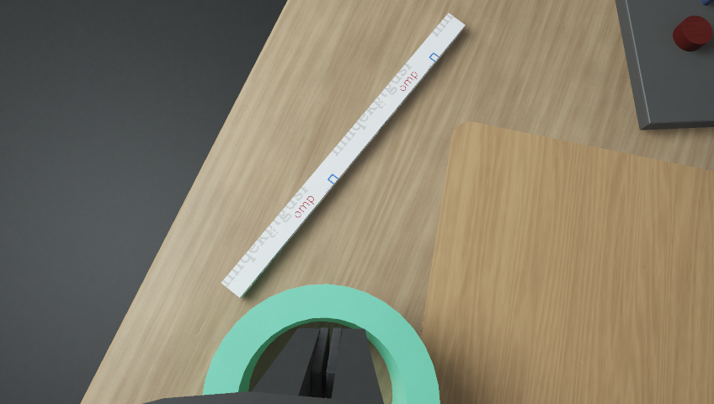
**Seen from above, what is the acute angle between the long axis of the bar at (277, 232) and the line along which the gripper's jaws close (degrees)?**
52 deg

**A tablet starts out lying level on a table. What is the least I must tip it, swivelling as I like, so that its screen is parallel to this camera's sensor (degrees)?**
14 deg

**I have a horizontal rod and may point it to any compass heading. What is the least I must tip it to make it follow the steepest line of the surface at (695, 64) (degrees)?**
0 deg

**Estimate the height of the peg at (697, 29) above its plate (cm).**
0.9 centimeters

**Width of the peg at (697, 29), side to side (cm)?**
1.9 centimeters

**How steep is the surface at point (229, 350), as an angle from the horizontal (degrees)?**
0 deg

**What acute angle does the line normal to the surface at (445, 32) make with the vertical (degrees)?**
0 deg

